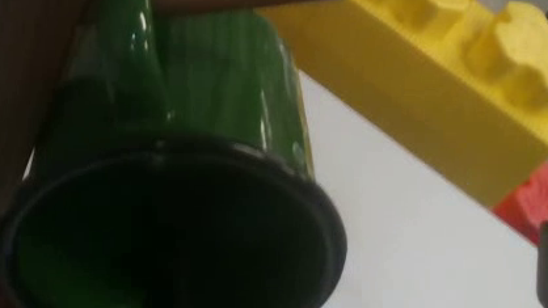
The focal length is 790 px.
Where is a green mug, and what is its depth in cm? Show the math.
Pixel: (172, 112)
Endpoints: (48, 118), (343, 232)
Span in pixels = sqrt((343 - 48)^2 + (232 - 118)^2) = 316 px
Actual span ≈ 8.1 cm
Distance = focal length * actual span / span in pixels = 790 * 8.1 / 316 = 20.2 cm
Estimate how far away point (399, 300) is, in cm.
52.3
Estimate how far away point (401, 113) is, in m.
0.909
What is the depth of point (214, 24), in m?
0.217
